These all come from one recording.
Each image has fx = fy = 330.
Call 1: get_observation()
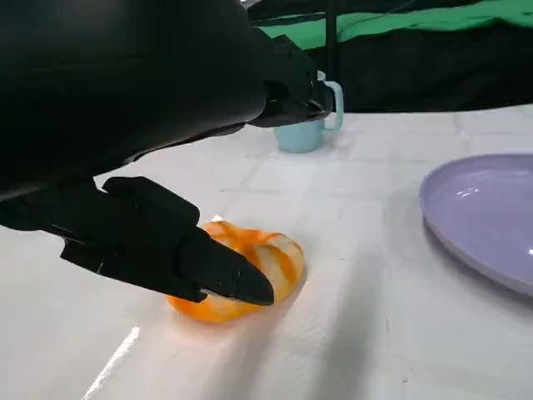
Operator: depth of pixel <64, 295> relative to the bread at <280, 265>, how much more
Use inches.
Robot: 1.6 inches.
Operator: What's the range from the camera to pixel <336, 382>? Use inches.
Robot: Roughly 7.6 inches from the viewpoint.
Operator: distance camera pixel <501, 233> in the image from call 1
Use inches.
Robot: Close to 10.9 inches.
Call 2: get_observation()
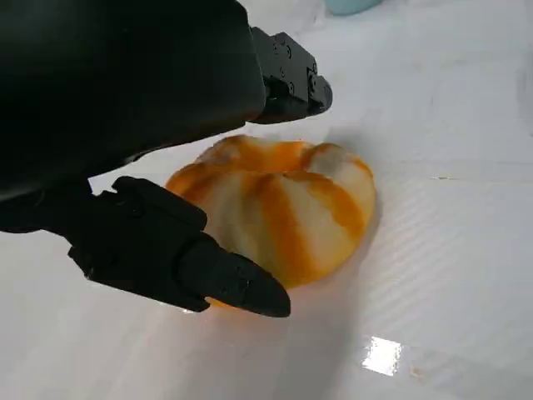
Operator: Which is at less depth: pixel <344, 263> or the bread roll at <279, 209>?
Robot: That would be the bread roll at <279, 209>.
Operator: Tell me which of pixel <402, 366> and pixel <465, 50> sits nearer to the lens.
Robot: It looks like pixel <402, 366> is nearer.
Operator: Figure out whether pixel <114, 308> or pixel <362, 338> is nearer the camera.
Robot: Pixel <362, 338> sits closer.
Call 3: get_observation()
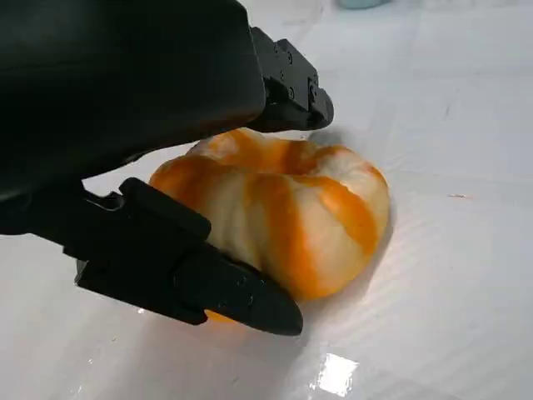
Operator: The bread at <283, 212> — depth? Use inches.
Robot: Looks like 4.6 inches.
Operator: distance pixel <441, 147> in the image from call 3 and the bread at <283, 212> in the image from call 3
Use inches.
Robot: ~4.0 inches
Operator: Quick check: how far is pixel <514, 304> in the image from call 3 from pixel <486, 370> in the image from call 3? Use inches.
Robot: approx 1.0 inches
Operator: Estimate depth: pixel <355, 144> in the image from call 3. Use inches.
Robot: Roughly 7.3 inches from the viewpoint.
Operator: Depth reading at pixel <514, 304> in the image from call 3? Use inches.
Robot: Somewhere near 4.5 inches.
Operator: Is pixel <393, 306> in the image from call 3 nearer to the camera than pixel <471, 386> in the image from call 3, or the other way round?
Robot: It's pixel <471, 386> in the image from call 3.
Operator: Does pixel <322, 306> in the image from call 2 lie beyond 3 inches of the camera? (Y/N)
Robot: Y.
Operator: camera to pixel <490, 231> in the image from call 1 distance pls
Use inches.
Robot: It's roughly 11.0 inches from the lens.
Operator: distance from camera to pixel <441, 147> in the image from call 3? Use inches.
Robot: About 6.6 inches.
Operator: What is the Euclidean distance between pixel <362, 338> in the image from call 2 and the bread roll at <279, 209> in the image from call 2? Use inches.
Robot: I get 2.4 inches.
